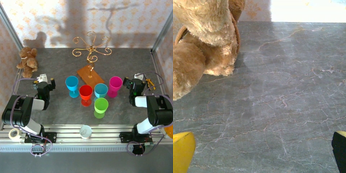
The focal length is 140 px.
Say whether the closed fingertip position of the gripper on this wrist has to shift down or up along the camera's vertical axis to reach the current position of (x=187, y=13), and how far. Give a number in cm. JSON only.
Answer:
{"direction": "up", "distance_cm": 10.3}

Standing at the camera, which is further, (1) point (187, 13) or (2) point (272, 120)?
(2) point (272, 120)

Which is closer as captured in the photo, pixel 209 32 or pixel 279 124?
pixel 209 32

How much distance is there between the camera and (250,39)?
0.36 metres

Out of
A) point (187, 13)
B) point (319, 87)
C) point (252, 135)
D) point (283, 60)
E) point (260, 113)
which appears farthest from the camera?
point (283, 60)

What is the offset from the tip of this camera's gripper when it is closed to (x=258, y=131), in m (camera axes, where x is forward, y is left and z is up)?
(0.090, 0.003, -0.024)

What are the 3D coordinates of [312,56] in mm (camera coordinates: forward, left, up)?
(288, -109, 62)

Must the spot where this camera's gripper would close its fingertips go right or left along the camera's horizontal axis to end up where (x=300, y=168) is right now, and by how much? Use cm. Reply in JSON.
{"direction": "right", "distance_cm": 4.2}

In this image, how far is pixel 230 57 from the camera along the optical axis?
0.798ft

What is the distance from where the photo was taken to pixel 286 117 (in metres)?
0.19

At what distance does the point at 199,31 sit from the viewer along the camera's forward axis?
0.15 metres

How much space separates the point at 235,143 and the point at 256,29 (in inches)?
13.00

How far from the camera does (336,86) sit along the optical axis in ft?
0.74

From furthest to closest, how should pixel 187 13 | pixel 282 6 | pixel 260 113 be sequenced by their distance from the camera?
pixel 282 6 > pixel 260 113 > pixel 187 13

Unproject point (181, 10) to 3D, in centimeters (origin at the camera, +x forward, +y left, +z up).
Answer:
(13.1, 7.3, 7.0)

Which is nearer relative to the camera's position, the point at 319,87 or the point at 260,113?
the point at 260,113

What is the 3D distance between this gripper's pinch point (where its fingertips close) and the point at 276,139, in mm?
88

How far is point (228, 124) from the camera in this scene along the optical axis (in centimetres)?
19.5

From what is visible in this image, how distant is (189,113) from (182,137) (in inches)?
5.61

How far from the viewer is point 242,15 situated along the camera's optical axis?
1.467ft

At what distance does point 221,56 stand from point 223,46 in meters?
0.02

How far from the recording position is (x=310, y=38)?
340mm

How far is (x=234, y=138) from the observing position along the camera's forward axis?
0.589ft

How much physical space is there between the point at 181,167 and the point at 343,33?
1.324ft

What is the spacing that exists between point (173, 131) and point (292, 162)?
0.16 meters

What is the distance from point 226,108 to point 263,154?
8.9 cm

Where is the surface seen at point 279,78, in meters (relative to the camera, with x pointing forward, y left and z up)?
(0.250, -0.035, 0.014)
